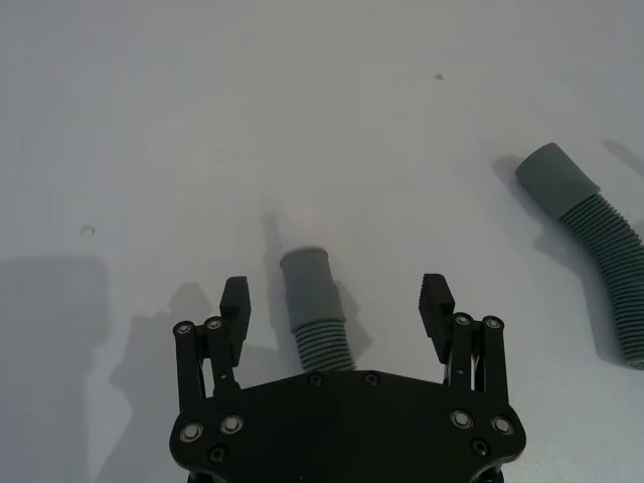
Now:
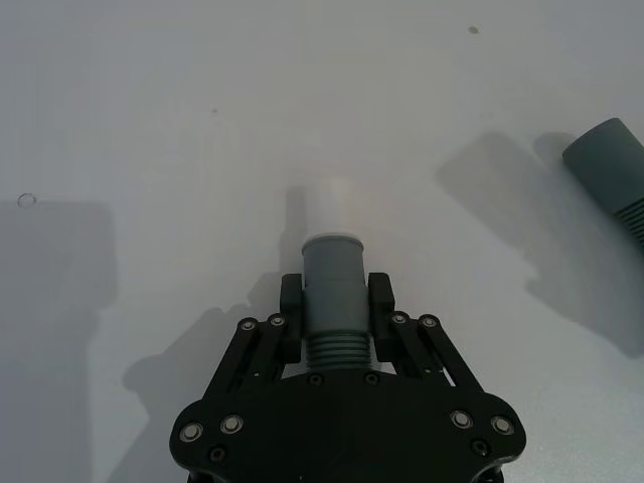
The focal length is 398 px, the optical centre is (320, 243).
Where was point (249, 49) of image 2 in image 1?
[254, 107]
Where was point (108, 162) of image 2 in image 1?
[150, 202]
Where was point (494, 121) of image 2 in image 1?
[458, 150]
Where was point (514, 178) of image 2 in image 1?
[477, 195]
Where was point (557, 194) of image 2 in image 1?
[514, 206]
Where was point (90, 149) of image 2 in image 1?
[136, 193]
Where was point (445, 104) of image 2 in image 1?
[415, 139]
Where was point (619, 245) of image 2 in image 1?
[570, 245]
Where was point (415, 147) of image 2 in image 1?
[392, 175]
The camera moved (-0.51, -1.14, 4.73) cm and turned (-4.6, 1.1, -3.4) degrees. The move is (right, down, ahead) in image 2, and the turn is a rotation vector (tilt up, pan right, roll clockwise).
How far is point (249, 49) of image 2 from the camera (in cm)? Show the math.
Match in image 1: (254, 107)
Lens distortion: small
With the camera's turn undone = (254, 107) rotated by (4.6, -1.1, 3.4) degrees = (253, 66)
Disparity in y = 66 - 49 = 17 px
Pixels from centre = 66 - 243 = -177 px
Depth = (focal length * move down - pixels from centre * move ahead) / disparity = (398 * (-1.14) - (-177) * 4.73) / 17 = (-453.72 - (-837.21)) / 17 = 383.49 / 17 = 22.6 cm
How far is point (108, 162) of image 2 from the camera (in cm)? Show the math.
Match in image 1: (150, 202)
Lens distortion: small
With the camera's turn undone = (150, 202) rotated by (4.6, -1.1, 3.4) degrees = (142, 158)
Disparity in x = 142 - 108 = 34 px
Pixels from centre = 142 - 320 = -178 px
Depth = (focal length * move right - pixels from centre * move ahead) / disparity = (398 * (-0.51) - (-178) * 4.73) / 34 = (-202.98 - (-841.94)) / 34 = 638.96 / 34 = 18.8 cm
